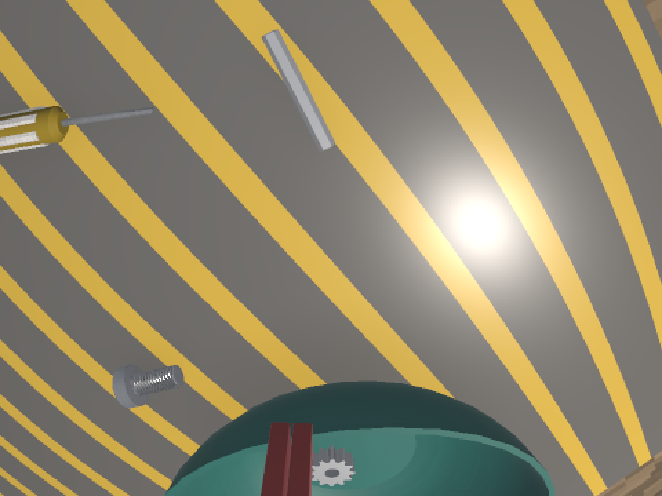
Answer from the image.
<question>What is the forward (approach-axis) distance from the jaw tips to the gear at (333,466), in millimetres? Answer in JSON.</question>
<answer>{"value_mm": 87}</answer>
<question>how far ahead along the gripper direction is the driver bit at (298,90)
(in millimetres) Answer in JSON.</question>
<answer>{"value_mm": 90}</answer>
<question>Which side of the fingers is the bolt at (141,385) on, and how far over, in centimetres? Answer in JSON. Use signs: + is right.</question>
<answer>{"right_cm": -8.8}</answer>
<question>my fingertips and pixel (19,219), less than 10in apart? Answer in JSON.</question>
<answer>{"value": true}</answer>
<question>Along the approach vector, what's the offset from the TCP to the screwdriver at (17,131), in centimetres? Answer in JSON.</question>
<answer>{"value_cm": 7.6}</answer>
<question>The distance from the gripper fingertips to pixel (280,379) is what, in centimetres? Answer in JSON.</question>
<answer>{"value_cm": 11.7}</answer>
